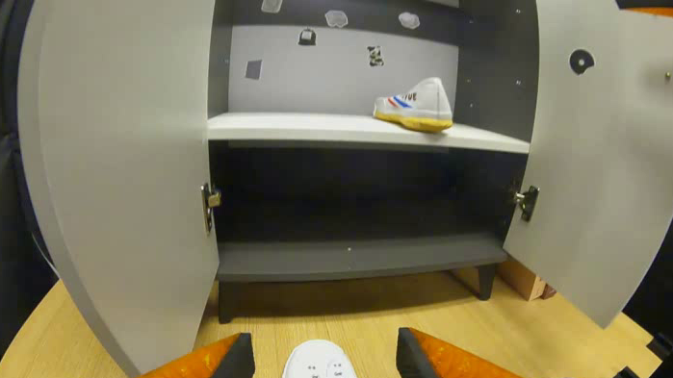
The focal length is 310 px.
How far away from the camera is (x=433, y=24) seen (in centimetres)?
56.5

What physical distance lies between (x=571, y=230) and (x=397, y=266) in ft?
0.862

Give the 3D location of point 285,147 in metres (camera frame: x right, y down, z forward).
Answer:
(-0.101, -0.094, 0.600)

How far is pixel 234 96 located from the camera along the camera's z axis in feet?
1.789

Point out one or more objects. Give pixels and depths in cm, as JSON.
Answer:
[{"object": "grey two-door shoe cabinet", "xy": [353, 125], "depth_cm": 39.4}]

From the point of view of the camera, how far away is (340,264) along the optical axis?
0.428m

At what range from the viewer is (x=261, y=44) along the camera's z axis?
517mm

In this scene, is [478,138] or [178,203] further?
[478,138]

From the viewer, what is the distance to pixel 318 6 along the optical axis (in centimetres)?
50.7

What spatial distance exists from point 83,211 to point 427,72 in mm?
663

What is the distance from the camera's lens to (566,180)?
34.1 centimetres

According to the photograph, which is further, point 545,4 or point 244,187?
point 244,187

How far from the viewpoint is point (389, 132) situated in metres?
0.370

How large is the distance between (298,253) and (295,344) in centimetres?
15.8

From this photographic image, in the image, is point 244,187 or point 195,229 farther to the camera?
point 244,187

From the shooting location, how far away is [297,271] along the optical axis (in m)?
0.403

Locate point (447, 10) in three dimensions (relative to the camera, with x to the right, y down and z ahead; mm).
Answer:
(255, -462, 555)

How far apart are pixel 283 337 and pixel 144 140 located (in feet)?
1.221
